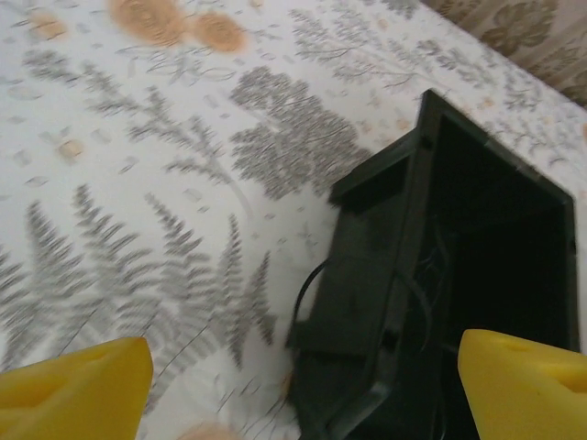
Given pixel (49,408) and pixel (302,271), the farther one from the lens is pixel (302,271).
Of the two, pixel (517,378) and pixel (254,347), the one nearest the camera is pixel (517,378).
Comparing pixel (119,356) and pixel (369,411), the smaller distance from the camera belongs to pixel (119,356).
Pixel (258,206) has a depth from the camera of 20.3 centimeters.
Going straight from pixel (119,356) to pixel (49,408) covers 1.9 centimeters.
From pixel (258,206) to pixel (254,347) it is 7.6 centimeters.
